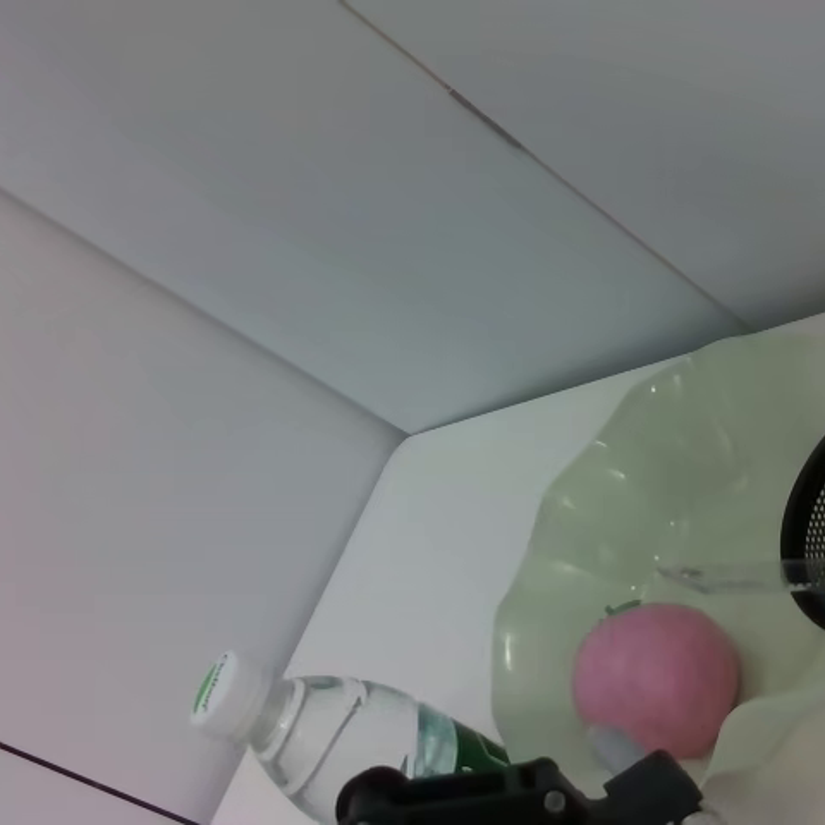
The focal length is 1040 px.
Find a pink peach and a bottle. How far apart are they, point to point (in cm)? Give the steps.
Pink peach: at (653, 676), depth ~ 39.6 cm
Bottle: at (327, 731), depth ~ 40.2 cm
Difference in the image plane ~ 12.7 cm
Depth difference = 40.2 - 39.6 = 0.6 cm
Straight-line distance = sqrt(difference in the image plane**2 + depth difference**2) = sqrt(12.7**2 + 0.6**2) = 12.7 cm
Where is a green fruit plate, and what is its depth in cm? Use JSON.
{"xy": [688, 447], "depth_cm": 49.5}
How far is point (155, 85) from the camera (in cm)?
60.1
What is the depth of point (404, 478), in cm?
86.7
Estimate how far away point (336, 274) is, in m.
0.713
